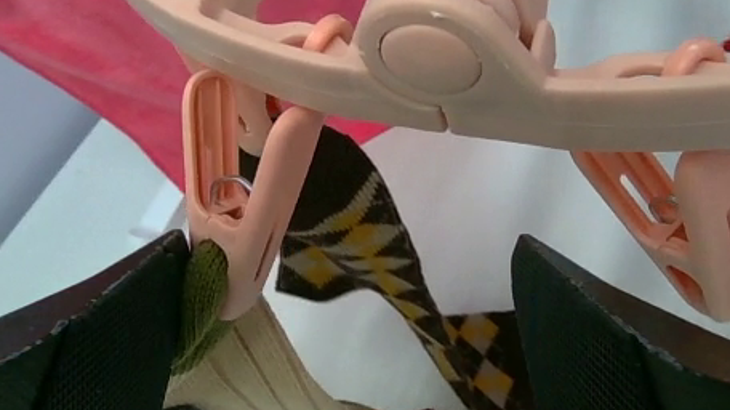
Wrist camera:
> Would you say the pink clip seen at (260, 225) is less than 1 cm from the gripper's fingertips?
No
